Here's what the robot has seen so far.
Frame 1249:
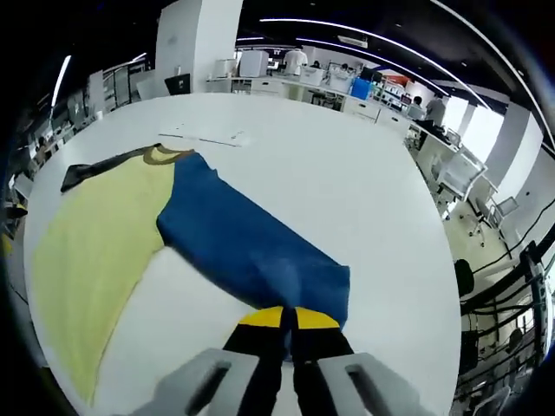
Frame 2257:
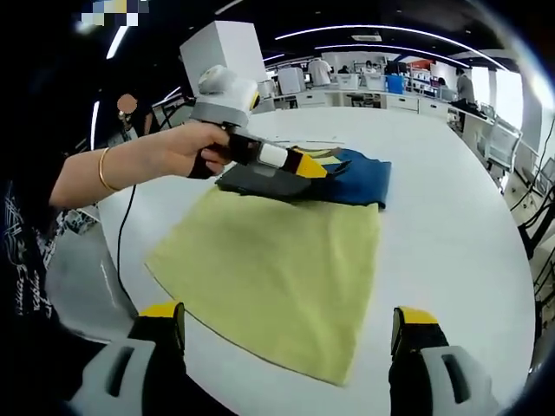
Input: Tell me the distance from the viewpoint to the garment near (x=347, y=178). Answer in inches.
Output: about 12.1 inches
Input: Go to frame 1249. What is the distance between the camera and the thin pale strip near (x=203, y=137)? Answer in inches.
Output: about 14.1 inches
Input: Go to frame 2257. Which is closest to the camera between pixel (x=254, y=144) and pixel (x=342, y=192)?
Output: pixel (x=254, y=144)
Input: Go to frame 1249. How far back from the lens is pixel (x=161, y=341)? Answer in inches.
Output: about 4.2 inches
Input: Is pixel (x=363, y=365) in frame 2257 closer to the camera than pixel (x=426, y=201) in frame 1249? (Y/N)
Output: Y
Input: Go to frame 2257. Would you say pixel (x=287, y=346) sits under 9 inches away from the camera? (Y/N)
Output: Y
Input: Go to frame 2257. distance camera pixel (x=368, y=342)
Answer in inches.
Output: about 5.1 inches
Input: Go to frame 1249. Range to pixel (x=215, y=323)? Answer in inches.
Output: about 5.2 inches
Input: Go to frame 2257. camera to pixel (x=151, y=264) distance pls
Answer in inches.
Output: about 10.1 inches
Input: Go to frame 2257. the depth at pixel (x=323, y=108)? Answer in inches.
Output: about 34.3 inches
